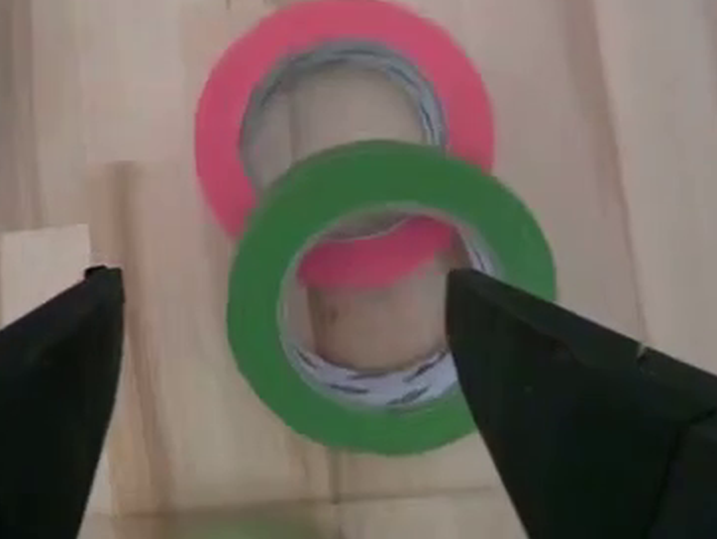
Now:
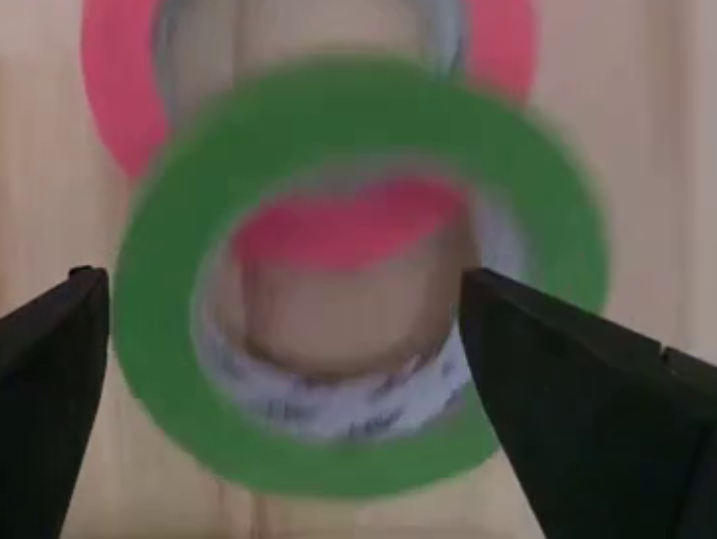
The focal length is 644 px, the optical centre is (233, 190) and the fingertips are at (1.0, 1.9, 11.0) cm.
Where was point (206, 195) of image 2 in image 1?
[285, 238]
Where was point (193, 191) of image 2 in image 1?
[276, 237]
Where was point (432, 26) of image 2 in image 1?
[424, 127]
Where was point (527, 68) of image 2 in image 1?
[490, 149]
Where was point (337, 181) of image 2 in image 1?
[367, 227]
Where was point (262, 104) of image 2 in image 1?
[315, 179]
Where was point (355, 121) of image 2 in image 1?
[373, 187]
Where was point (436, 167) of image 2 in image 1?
[429, 211]
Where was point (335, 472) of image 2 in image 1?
[386, 433]
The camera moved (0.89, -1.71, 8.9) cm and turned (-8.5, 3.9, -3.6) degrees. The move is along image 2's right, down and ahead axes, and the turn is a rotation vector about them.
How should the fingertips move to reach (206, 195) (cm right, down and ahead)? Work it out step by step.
Same point in image 1: (285, 238)
Lens distortion: small
Corrected for the turn = (285, 238) rotated by (8.5, -3.9, 3.6) degrees = (241, 144)
Shift in y = 144 − 195 = -51 px
Pixels from centre = 144 − 190 = -46 px
Depth = (focal length × move down − pixels from centre × move ahead) / shift = (644 × (-1.71) − (-46) × 8.9) / (-51) = (-1101.24 − (-409.4)) / (-51) = -691.84 / (-51) = 13.6 cm
Right of the camera = (x − centre x) × depth / focal length = (206 − 233) × 13.6 / 644 = -0.6 cm
Down from the camera = (y − centre y) × depth / focal length = (195 − 190) × 13.6 / 644 = 0.1 cm
From the fingertips = (right, down, depth) − fingertips = (-0.6, 0.1, 13.6) − (1.0, 1.9, 11.0) = (-1.6, -1.8, 2.6) cm
Between the fingers? no
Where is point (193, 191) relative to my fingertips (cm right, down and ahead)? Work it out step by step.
Same point in image 1: (276, 237)
Lens distortion: small
Corrected for the turn = (276, 237) rotated by (8.5, -3.9, 3.6) degrees = (232, 143)
Shift in y = 143 − 191 = -48 px
Pixels from centre = 143 − 190 = -47 px
Depth = (focal length × move down − pixels from centre × move ahead) / shift = (644 × (-1.71) − (-47) × 8.9) / (-48) = (-1101.24 − (-418.3)) / (-48) = -682.94 / (-48) = 14.2 cm
Right of the camera = (x − centre x) × depth / focal length = (193 − 233) × 14.2 / 644 = -0.9 cm
Down from the camera = (y − centre y) × depth / focal length = (191 − 190) × 14.2 / 644 = 0.0 cm
From the fingertips = (right, down, depth) − fingertips = (-0.9, 0.0, 14.2) − (1.0, 1.9, 11.0) = (-1.9, -1.9, 3.2) cm
Between the fingers? no
